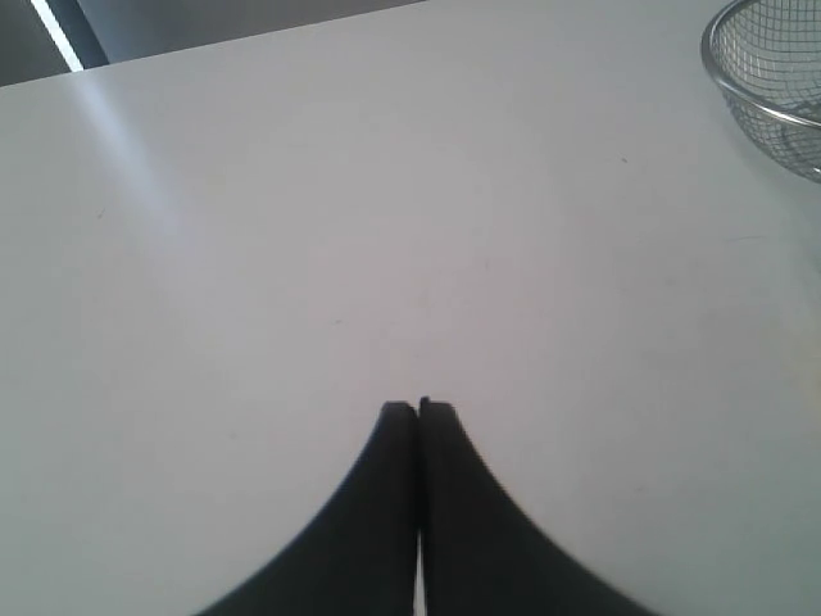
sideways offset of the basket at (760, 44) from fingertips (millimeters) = right: 215
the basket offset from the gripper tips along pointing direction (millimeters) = 320
